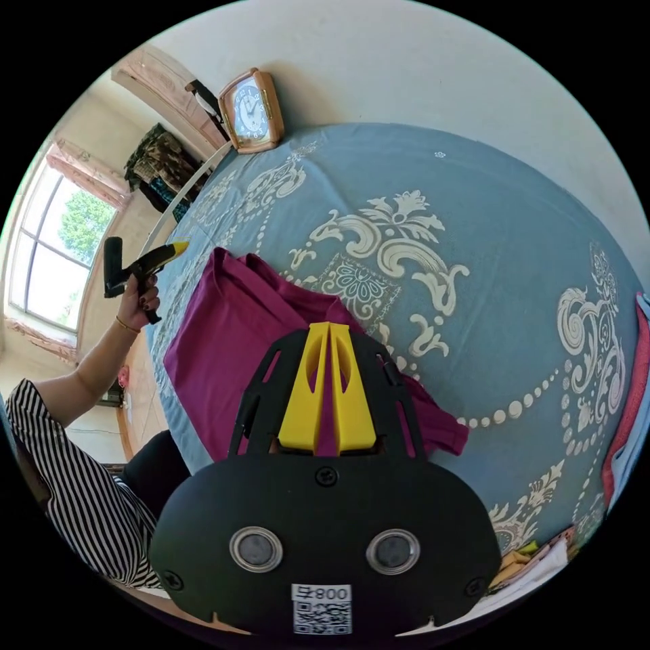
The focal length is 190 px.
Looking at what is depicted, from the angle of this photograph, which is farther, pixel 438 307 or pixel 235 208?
pixel 235 208

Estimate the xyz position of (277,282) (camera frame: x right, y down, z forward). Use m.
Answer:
(-0.086, -0.081, 0.313)

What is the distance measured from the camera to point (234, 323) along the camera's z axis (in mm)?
355

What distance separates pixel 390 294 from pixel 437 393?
0.145 m

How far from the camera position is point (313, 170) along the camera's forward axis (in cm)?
39.5

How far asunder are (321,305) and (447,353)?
18.7cm

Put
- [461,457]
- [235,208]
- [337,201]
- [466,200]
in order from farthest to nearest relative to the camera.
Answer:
1. [235,208]
2. [337,201]
3. [466,200]
4. [461,457]

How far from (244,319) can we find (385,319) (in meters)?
0.256

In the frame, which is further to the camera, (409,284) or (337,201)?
(337,201)

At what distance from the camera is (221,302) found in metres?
0.388

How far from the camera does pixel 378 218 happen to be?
0.945ft

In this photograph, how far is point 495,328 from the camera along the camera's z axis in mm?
187

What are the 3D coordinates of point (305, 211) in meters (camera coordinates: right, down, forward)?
(-0.049, -0.257, 0.363)

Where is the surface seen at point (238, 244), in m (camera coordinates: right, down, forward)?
(-0.232, -0.222, 0.432)

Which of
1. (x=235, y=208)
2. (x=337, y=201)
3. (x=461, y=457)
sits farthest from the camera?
(x=235, y=208)

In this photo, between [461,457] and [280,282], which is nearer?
[461,457]

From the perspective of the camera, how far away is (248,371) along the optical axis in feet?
1.025

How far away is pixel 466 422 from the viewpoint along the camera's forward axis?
0.580 feet

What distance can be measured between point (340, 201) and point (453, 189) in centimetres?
22.0

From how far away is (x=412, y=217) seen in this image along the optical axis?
0.264 m

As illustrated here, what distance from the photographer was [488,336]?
0.621ft

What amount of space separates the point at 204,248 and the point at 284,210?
0.328 m

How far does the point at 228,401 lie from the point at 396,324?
0.323m
